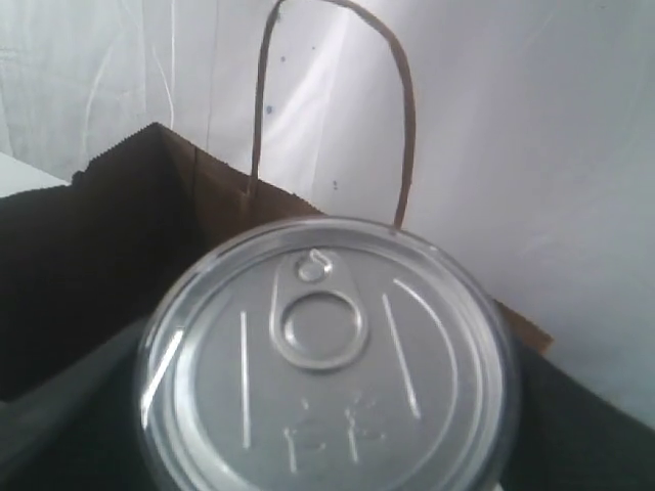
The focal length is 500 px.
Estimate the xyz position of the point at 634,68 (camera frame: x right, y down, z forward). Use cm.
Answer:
(24.9, -12.6, 41.1)

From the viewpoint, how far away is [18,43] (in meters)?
0.732

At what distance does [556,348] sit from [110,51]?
668 millimetres

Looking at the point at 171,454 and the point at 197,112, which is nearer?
the point at 171,454

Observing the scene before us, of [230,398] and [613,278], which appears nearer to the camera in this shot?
[230,398]

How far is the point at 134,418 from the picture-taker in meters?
0.075

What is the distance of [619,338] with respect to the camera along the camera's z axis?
0.554m

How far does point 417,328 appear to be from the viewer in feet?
0.282

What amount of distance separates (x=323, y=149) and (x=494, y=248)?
0.719ft

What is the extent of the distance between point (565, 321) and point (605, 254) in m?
0.101

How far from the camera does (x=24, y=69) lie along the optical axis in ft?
2.479

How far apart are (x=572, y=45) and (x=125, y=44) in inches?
20.41

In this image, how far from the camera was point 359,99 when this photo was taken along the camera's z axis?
0.529m

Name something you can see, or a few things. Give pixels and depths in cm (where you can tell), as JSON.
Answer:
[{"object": "handle", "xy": [409, 124], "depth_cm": 51.5}, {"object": "dark silver-lidded jar", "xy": [328, 358]}]

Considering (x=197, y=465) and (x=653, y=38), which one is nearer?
(x=197, y=465)

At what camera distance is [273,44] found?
1.783ft

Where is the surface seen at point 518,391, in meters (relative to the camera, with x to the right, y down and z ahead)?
(0.029, 0.025, 0.077)

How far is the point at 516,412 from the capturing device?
0.254 ft
